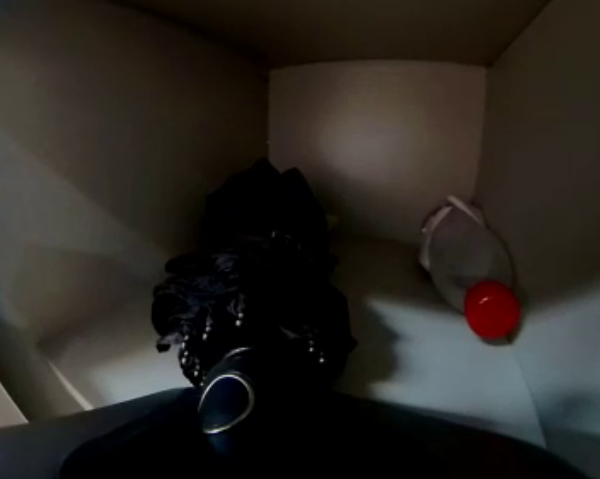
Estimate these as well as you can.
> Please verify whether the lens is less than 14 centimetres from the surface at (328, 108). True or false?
False
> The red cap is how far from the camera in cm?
13.5 centimetres
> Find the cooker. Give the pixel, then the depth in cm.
No cooker visible
